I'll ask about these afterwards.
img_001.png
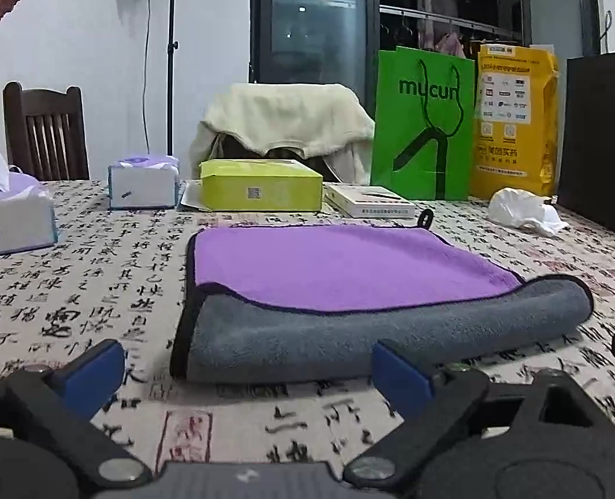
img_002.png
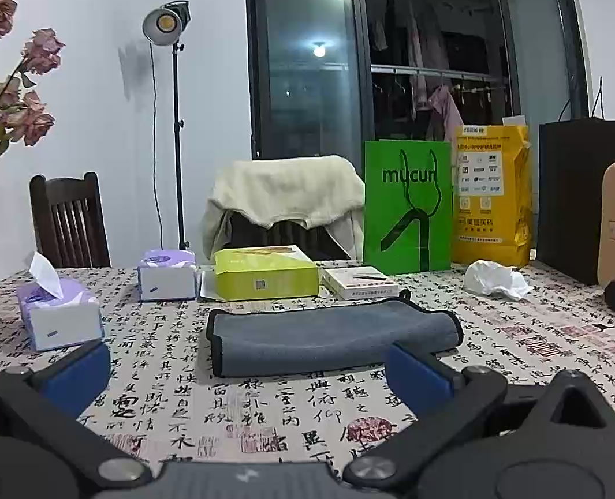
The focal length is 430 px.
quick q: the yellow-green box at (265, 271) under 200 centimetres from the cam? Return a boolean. true
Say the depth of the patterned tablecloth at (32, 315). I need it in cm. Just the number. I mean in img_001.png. 25.2
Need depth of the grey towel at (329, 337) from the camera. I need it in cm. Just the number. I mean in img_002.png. 47.7
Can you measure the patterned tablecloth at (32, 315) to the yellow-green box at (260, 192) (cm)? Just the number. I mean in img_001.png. 37.0
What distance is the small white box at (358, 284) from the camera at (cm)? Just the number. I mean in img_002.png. 71.0
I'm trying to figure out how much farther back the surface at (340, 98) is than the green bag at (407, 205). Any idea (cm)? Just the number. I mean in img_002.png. 144.8
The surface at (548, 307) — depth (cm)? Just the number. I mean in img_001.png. 26.1
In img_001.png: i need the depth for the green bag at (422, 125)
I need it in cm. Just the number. 71.0
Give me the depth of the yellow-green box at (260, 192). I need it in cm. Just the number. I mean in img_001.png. 57.7
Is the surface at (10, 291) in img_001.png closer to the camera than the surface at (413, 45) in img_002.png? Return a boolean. true
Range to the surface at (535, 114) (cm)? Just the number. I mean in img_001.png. 69.7
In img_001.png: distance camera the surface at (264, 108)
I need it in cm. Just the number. 145.6
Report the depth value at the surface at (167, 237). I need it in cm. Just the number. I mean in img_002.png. 195.4
